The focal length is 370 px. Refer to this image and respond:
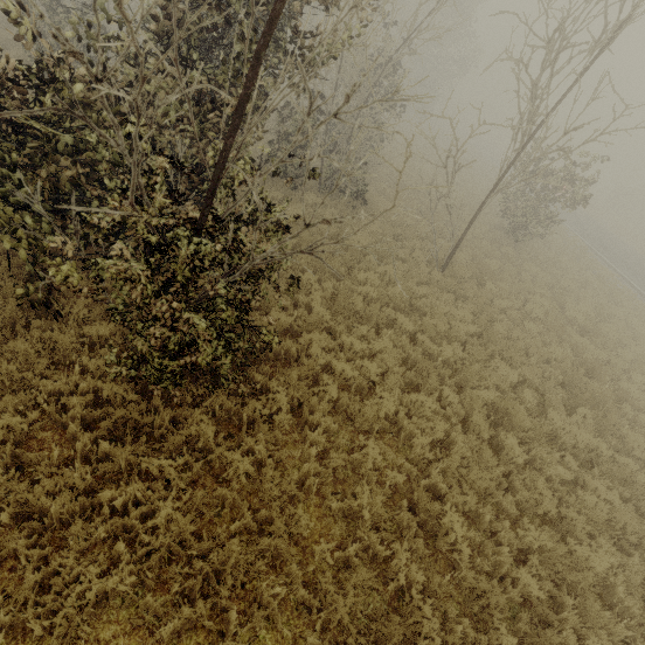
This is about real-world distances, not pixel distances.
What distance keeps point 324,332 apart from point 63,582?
221 inches

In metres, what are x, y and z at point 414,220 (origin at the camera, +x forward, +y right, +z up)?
(15.96, 3.91, 4.35)

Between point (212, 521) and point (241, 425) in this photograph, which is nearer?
point (212, 521)

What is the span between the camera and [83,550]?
4.08 m

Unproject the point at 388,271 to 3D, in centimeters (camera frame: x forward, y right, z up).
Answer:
(1075, 190, 146)

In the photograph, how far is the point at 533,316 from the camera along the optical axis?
12.3 meters

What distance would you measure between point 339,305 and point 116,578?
624 centimetres

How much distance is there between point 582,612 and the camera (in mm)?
5304

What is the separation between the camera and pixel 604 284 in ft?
59.7

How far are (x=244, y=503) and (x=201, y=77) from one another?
19.8 feet

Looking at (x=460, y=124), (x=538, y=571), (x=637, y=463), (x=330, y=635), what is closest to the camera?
(x=330, y=635)

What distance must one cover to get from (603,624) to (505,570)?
1.47 m

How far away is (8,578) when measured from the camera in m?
3.75

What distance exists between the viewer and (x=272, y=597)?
437 cm

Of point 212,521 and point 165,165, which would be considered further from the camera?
point 212,521

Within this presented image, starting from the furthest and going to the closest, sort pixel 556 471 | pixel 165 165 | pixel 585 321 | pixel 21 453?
pixel 585 321
pixel 556 471
pixel 21 453
pixel 165 165

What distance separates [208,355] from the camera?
4611 mm

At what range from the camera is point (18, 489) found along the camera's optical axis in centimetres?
385

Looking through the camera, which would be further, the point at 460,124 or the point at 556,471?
the point at 460,124

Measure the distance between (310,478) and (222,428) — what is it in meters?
1.57

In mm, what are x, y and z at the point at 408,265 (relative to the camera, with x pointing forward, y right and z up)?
(12337, 2834, 1865)

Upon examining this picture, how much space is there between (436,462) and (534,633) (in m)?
2.57

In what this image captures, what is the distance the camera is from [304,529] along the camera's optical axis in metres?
5.08
